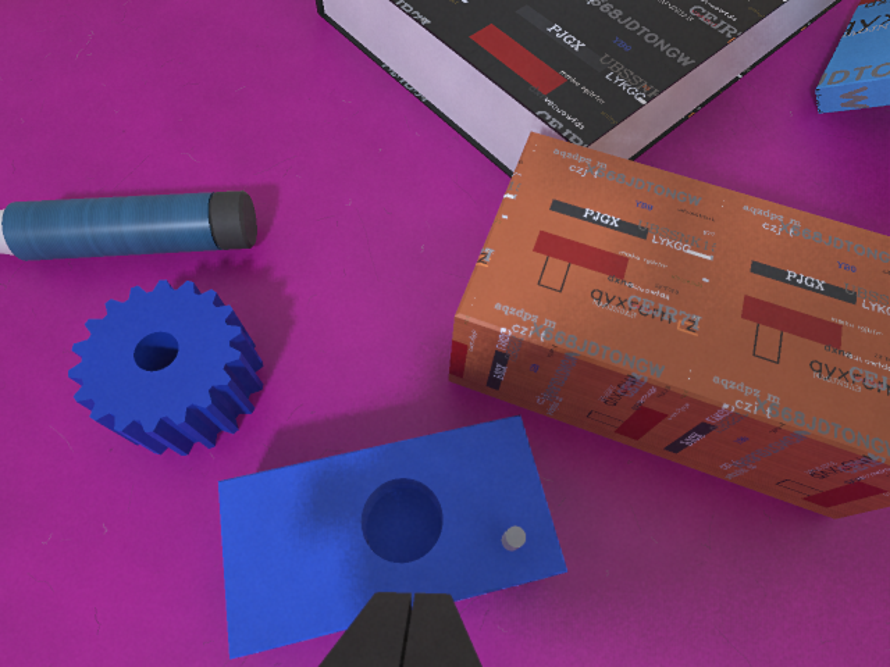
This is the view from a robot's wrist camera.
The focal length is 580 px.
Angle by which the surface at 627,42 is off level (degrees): 0
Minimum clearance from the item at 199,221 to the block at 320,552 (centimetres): 8
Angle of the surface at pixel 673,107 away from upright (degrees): 0
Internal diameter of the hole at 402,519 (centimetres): 2
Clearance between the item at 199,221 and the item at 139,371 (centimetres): 2
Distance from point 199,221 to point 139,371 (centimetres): 5
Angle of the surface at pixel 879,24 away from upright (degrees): 53
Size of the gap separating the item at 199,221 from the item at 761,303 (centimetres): 7
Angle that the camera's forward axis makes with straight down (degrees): 26
